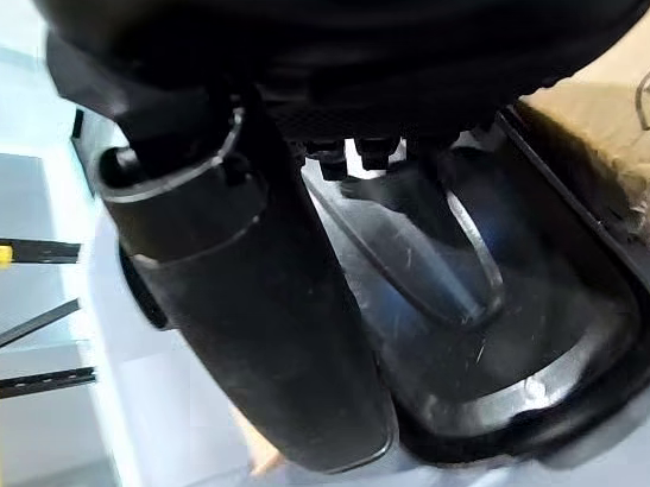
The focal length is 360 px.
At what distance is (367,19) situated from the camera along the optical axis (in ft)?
0.149

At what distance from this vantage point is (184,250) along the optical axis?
55mm

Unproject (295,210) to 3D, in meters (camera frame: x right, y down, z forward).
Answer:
(-0.005, -0.005, 0.061)

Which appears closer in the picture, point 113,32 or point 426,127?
point 113,32

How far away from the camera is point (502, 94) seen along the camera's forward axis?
0.060 m

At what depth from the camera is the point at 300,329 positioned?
0.213ft

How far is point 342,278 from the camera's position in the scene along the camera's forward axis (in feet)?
0.243

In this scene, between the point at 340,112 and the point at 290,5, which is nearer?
the point at 290,5

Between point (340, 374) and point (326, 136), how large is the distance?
4.9 cm

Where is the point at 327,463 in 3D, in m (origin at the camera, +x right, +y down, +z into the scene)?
(0.001, 0.055, 0.086)

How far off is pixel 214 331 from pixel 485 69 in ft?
0.199

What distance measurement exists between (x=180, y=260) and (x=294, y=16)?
0.121 ft

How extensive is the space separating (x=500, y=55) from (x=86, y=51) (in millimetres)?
55

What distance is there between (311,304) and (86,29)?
0.049 metres

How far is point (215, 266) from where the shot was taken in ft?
0.186

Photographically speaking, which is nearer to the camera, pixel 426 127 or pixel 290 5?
pixel 290 5

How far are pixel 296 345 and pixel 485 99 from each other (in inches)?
2.15

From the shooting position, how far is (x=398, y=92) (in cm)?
6.0

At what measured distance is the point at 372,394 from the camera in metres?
0.080

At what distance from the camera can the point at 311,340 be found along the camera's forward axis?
0.219 ft

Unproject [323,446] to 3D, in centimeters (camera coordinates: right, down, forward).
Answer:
(0.0, 4.7, 8.1)
